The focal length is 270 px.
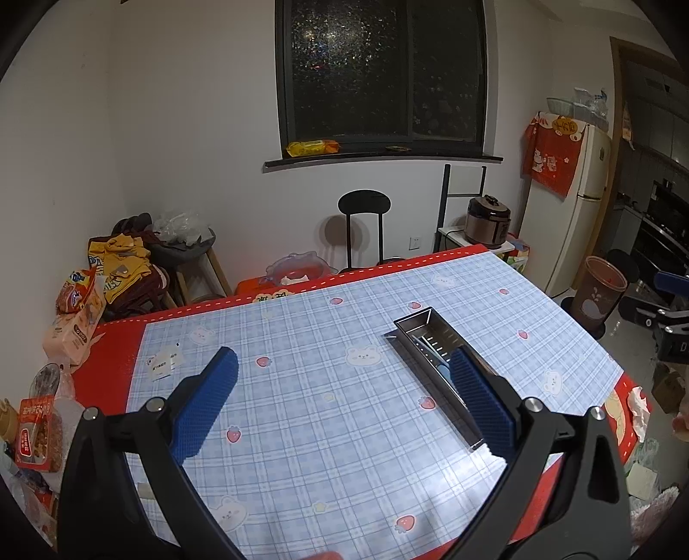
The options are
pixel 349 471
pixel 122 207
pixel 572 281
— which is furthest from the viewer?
pixel 572 281

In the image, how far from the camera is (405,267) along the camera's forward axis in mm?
742

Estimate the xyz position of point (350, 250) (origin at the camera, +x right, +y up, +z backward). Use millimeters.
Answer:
(28, 129, -1330)

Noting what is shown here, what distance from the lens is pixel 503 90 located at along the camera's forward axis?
1.262m

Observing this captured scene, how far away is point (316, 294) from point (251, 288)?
79.2 centimetres

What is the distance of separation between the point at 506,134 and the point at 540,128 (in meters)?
0.293

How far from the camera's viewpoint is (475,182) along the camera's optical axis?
1.606m

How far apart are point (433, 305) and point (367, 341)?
0.638 ft

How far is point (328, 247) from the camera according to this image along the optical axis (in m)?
1.514

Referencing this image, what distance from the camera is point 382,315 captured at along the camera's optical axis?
585 mm

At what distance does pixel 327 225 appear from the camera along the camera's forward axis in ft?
4.705

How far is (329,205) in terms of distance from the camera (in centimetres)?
137.7

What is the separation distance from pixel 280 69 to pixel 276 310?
1.157 metres

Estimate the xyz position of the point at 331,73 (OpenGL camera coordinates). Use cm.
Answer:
(-6.9, 105.6, -108.1)

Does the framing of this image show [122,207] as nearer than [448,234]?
Yes

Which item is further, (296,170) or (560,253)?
(560,253)

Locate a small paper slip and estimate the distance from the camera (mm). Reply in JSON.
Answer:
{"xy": [164, 364], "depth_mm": 444}

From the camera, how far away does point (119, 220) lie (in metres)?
0.904
